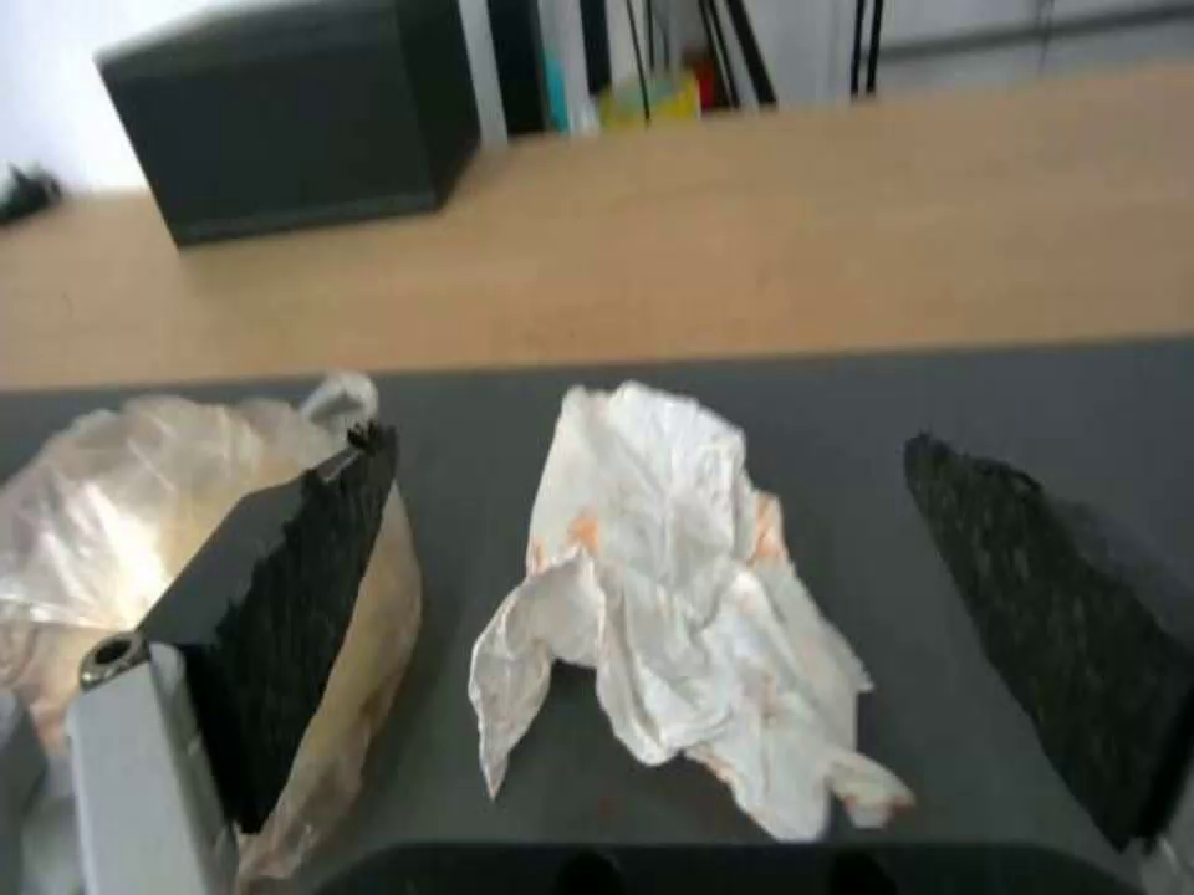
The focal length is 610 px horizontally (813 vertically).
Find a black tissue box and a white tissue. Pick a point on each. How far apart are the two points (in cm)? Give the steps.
Black tissue box: pixel (284, 116), depth: about 37.9 cm
White tissue: pixel (661, 586), depth: about 14.8 cm
Gap across the image: about 28.2 cm
Depth gap = 37.9 - 14.8 = 23.1 cm
Total distance = sqrt(gap across the image^2 + depth gap^2) = sqrt(28.2^2 + 23.1^2) = 36.5 cm
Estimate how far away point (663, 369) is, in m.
0.24
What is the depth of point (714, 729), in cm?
12.9
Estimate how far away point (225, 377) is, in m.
0.29
